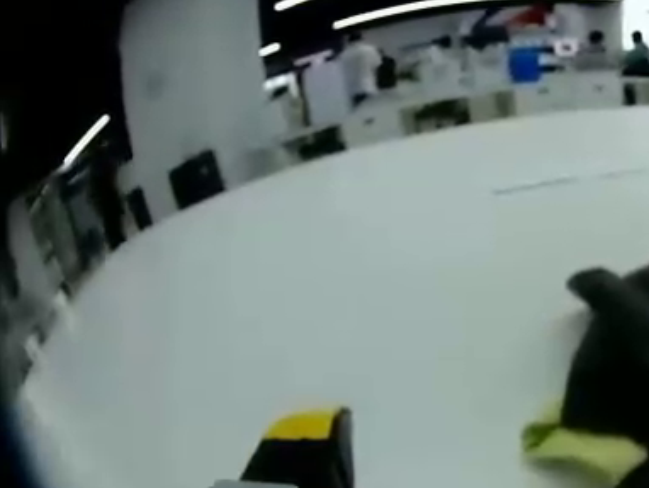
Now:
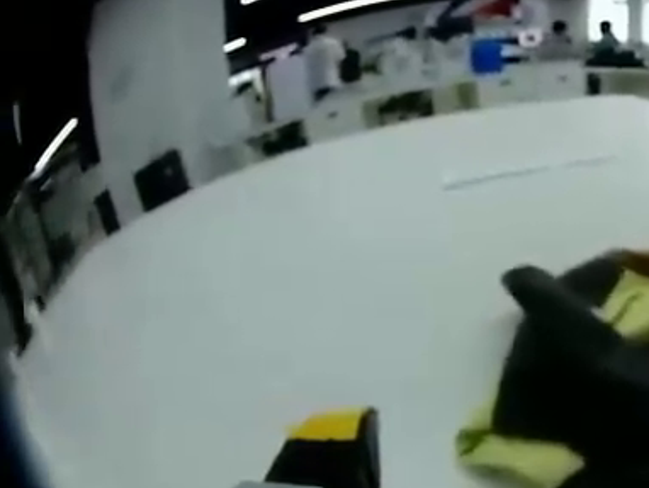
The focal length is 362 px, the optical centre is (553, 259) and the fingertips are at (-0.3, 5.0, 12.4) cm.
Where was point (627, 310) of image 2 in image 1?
out of view
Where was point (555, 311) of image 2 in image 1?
[624, 310]
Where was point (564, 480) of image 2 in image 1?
[629, 472]
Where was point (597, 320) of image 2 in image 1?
out of view
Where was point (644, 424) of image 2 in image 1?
out of view
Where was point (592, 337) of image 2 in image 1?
out of view
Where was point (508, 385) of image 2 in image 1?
[576, 381]
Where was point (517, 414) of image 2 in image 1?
[584, 409]
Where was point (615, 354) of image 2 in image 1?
out of view
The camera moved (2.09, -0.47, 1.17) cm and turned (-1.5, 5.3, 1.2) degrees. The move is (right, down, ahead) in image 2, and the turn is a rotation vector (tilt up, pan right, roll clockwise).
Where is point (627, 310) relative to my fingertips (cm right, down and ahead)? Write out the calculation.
Match in image 1: out of view, so can't triangulate
Estimated depth ~ 25.4 cm
Right of the camera = (x - centre x) * depth / focal length = (627 - 553) * 25.4 / 362 = 5.2 cm
Down from the camera = (y - centre y) * depth / focal length = (310 - 259) * 25.4 / 362 = 3.6 cm
Offset = (right, down, depth) - fingertips = (5.2, 3.6, 25.4) - (-0.3, 5.0, 12.4) = (5.5, -1.4, 13.0) cm
Between the fingers? no
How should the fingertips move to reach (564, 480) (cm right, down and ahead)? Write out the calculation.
Match in image 1: (629, 472)
Lens distortion: too large to triangulate
Estimated depth ~ 15.2 cm
Right of the camera ~ 0.5 cm
Down from the camera ~ 10.7 cm
Offset = (right, down, depth) - fingertips = (0.5, 10.7, 15.2) - (-0.3, 5.0, 12.4) = (0.8, 5.7, 2.8) cm
Between the fingers? no
